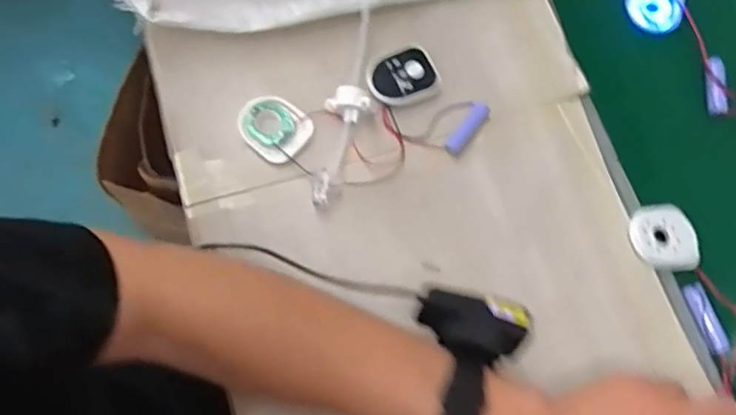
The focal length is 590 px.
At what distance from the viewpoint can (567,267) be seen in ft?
1.519

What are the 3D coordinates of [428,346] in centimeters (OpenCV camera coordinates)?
(3.5, 8.1, 34.6)

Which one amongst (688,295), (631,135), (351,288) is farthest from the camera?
(631,135)

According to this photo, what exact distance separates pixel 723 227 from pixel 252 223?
43.0cm

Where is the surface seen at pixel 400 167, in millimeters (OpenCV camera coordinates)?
(26, -33, 478)

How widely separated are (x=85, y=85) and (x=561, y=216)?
1338 mm

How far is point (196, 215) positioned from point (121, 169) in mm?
618

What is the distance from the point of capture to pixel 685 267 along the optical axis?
457mm

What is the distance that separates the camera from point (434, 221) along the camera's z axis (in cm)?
46.8

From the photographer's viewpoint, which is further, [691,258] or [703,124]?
[703,124]

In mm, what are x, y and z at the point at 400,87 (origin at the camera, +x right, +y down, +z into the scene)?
(27, -100, 495)

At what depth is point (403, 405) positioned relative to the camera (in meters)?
0.330

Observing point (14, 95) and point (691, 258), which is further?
point (14, 95)

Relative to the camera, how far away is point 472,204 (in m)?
0.473

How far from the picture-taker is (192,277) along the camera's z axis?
344 millimetres

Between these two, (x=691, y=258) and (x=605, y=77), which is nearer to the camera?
(x=691, y=258)

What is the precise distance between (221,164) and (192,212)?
46 mm

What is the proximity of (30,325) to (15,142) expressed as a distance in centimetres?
143.5

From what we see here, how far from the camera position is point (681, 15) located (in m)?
0.540

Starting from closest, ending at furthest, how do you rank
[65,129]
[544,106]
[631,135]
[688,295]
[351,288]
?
[351,288] → [688,295] → [544,106] → [631,135] → [65,129]

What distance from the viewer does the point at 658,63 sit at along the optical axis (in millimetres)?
552

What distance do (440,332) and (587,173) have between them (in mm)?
208

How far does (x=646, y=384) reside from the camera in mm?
366
